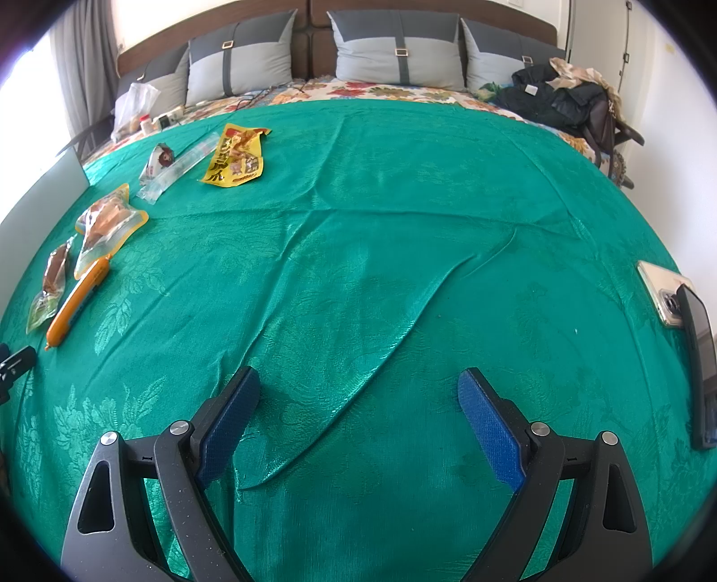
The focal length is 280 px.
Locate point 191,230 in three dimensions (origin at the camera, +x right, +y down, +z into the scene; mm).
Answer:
(-130, -53, 189)

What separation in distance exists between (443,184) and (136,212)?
0.288m

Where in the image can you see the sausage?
[79, 300]

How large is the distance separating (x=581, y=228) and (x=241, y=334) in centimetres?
28.7

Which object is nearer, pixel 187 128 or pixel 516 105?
pixel 187 128

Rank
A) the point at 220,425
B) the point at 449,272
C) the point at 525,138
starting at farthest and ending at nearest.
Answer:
the point at 525,138, the point at 449,272, the point at 220,425

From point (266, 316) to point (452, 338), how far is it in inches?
3.74

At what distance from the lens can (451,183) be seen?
218 mm

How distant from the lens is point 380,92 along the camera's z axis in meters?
0.776

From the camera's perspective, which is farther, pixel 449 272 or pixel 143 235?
pixel 143 235

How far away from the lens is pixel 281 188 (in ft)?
0.710

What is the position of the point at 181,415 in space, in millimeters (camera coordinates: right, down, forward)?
(-83, 57, 105)

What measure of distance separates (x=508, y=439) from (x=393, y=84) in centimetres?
123.5

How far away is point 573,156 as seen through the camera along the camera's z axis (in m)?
0.318

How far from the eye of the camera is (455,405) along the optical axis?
10.9 cm

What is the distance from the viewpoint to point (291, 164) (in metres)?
0.245

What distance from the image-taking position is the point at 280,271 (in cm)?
15.8

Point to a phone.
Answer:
(663,291)

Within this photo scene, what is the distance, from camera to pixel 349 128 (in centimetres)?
30.7
